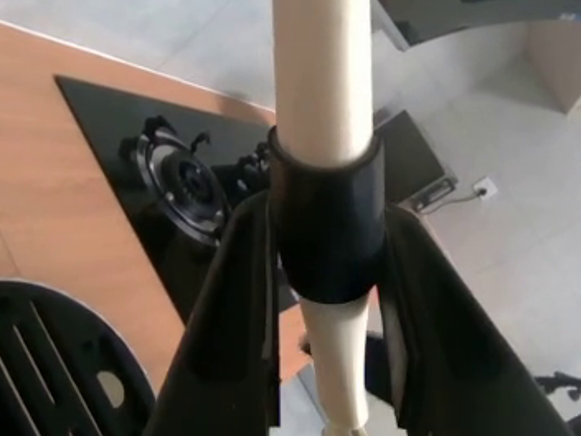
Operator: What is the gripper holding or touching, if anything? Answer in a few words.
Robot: A cream rod with a black sleeve
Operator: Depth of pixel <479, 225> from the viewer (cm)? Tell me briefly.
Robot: 200 cm or so.
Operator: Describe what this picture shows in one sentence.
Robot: A black gripper holds a cream rod-like object with a black sleeve in a kitchen, with a black gas hob set in an orange-brown wooden countertop behind it.
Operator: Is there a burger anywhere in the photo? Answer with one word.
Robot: No
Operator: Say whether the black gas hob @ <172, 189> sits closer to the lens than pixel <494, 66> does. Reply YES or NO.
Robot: YES
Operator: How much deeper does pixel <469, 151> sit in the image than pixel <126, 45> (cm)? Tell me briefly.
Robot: Close to 119 cm.
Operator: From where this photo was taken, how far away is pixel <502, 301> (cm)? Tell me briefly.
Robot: Estimated at 197 cm.
